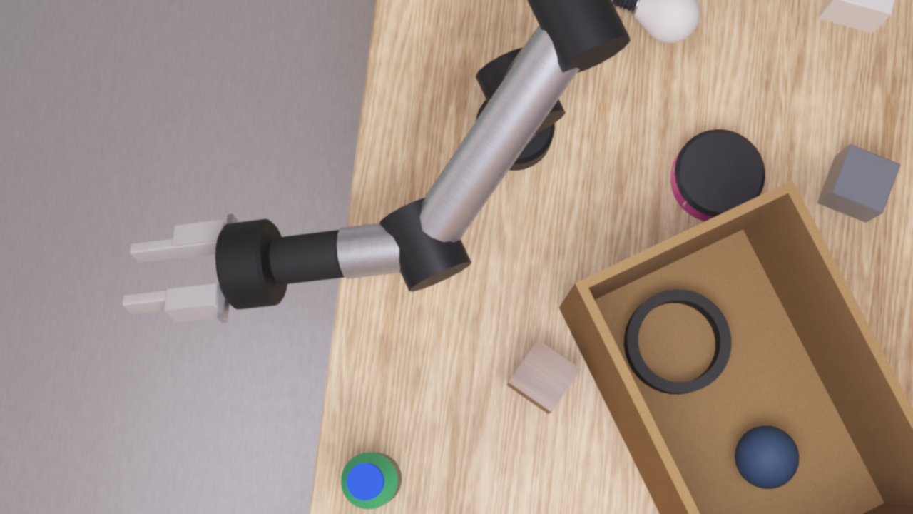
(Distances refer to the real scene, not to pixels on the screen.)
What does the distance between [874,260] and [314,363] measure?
3.115 feet

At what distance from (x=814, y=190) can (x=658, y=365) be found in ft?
0.749

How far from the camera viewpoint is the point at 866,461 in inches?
45.18

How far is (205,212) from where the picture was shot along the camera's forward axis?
6.349ft

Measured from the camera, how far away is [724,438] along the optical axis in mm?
1162

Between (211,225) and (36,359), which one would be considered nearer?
(211,225)

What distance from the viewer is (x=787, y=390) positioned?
1169mm

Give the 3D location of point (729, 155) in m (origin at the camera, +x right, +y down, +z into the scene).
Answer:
(0.256, -0.095, 1.172)

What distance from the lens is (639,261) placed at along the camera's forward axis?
102.0 centimetres

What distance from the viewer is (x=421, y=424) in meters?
1.168

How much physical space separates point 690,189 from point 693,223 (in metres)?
0.044

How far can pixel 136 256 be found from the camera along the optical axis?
109.9 centimetres

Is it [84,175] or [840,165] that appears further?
[84,175]

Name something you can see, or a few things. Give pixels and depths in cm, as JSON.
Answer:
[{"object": "ball", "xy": [767, 457], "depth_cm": 110.4}]

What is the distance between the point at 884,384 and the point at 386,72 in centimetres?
54.5

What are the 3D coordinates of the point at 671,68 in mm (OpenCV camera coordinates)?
(210, -185, 1222)

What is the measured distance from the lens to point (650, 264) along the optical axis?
3.558ft

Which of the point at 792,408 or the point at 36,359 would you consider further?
the point at 36,359
